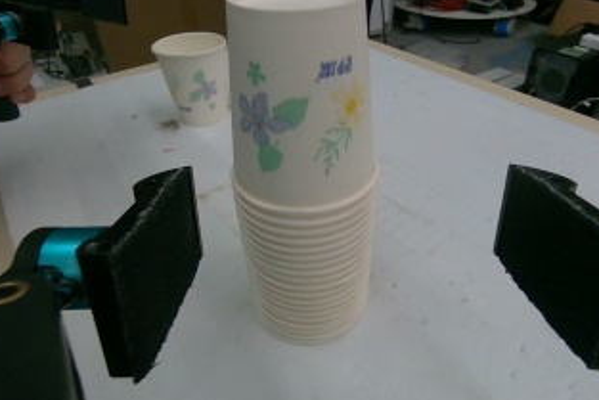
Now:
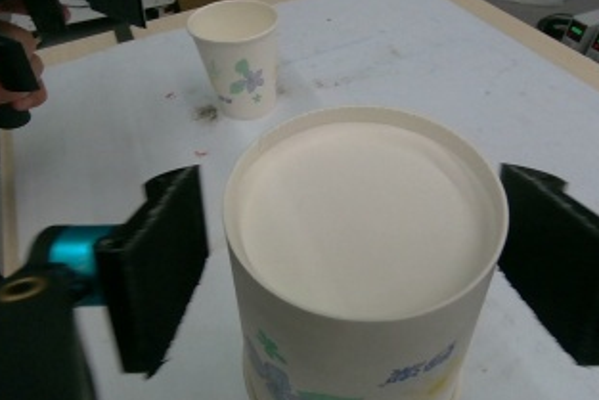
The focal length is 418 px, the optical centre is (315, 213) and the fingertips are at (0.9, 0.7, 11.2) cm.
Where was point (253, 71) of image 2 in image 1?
[208, 81]
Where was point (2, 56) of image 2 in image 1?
[35, 23]
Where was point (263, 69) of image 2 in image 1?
[216, 80]
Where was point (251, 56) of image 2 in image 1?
[206, 68]
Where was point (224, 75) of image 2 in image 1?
[185, 85]
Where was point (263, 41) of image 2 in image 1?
[216, 55]
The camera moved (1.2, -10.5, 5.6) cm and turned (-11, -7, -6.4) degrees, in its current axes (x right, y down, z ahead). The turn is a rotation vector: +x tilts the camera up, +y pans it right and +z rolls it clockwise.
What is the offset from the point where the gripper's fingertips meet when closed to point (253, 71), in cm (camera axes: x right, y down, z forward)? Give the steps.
Match in image 1: (208, 81)
Lens distortion: small
Without the rotation = (208, 81) rotated by (11, 7, 6.4) degrees = (275, -19)
Disparity in y = -19 - 71 = -90 px
Pixels from centre = -19 - 213 = -232 px
Depth = (focal length × move down - pixels from centre × move ahead) / disparity = (418 × (-10.5) - (-232) × 5.6) / (-90) = (-4389 - (-1299.2)) / (-90) = -3089.8 / (-90) = 34.3 cm
Right of the camera = (x - centre x) × depth / focal length = (253 - 315) × 34.3 / 418 = -5.1 cm
Down from the camera = (y - centre y) × depth / focal length = (71 - 213) × 34.3 / 418 = -11.7 cm
From the fingertips = (right, down, depth) - fingertips = (-5.1, -11.7, 34.3) - (0.9, 0.7, 11.2) = (-6.0, -12.4, 23.1) cm
Between the fingers? no
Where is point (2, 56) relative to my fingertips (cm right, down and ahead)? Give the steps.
Match in image 1: (35, 23)
Lens distortion: small
Without the rotation = (35, 23) rotated by (11, 7, 6.4) degrees = (104, -96)
Disparity in y = -96 - 56 = -152 px
Pixels from centre = -96 - 213 = -309 px
Depth = (focal length × move down - pixels from centre × move ahead) / disparity = (418 × (-10.5) - (-309) × 5.6) / (-152) = (-4389 - (-1730.4)) / (-152) = -2658.6 / (-152) = 17.5 cm
Right of the camera ≈ -13.3 cm
Down from the camera ≈ -6.7 cm
From the fingertips = (right, down, depth) - fingertips = (-13.3, -6.7, 17.5) - (0.9, 0.7, 11.2) = (-14.2, -7.4, 6.3) cm
Between the fingers? no
